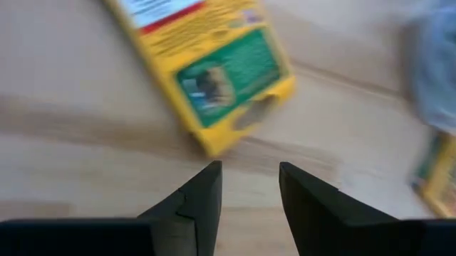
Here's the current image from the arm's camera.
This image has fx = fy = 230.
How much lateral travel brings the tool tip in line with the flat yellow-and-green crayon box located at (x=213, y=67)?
It's 1.9 cm left.
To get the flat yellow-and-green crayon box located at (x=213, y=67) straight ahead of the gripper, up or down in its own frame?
It's up in the gripper's frame.
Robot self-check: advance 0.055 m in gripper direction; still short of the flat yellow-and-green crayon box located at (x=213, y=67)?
No.
